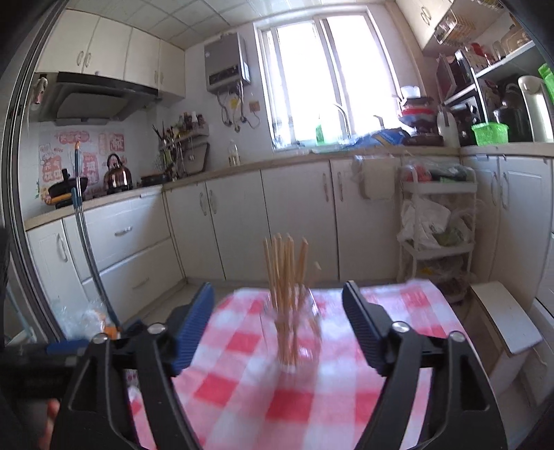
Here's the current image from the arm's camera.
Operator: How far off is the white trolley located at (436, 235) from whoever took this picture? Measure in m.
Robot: 0.722 m
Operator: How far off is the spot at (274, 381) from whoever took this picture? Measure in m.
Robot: 0.254 m
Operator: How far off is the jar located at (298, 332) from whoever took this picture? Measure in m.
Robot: 0.253 m
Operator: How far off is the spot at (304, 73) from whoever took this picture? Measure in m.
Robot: 1.439 m
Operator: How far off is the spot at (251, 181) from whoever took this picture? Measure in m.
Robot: 1.152 m
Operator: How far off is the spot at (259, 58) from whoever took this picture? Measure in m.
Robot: 1.394 m
